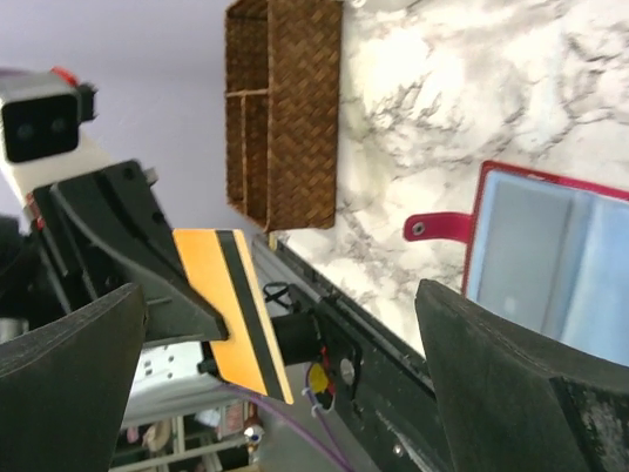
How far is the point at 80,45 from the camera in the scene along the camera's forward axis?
63.8 centimetres

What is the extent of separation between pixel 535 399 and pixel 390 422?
0.410m

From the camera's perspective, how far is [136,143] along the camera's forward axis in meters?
0.704

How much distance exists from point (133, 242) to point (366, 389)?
1.100ft

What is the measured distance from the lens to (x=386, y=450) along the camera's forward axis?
0.463 m

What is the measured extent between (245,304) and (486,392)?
0.128 meters

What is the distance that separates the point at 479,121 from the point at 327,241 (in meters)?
0.267

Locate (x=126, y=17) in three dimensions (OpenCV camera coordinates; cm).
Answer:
(-27.3, -31.8, 65.1)

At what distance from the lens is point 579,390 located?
0.210 ft

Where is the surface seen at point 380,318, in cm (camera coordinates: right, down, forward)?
(6.5, 8.1, 45.8)

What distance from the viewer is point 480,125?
0.314m

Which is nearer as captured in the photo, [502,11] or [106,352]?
[106,352]

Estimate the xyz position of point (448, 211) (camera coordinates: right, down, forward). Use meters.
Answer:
(0.097, -0.017, 0.335)

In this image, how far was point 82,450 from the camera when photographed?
101 millimetres

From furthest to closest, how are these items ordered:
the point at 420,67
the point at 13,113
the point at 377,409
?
the point at 377,409, the point at 420,67, the point at 13,113

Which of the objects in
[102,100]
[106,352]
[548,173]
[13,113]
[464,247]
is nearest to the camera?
[106,352]

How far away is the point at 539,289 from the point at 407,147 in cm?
16.8

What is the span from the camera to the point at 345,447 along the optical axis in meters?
0.550

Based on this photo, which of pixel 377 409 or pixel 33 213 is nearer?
pixel 33 213

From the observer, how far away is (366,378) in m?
0.493

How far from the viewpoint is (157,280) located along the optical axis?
9.07 inches

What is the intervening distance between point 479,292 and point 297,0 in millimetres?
326

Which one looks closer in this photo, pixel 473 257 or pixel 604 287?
pixel 604 287
